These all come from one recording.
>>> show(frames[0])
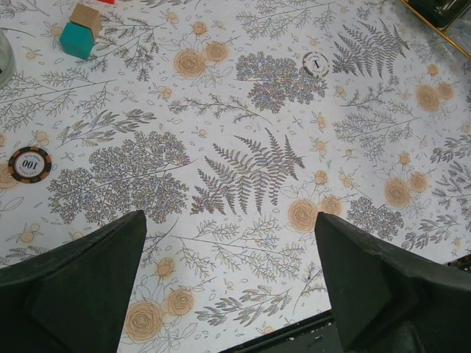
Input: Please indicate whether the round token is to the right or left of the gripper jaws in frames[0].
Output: right
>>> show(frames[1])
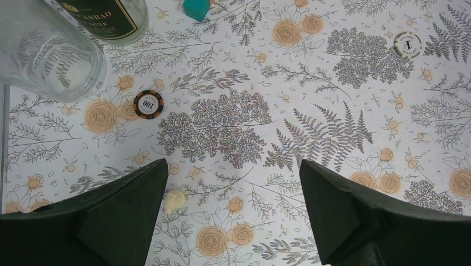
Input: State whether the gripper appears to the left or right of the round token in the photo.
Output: left
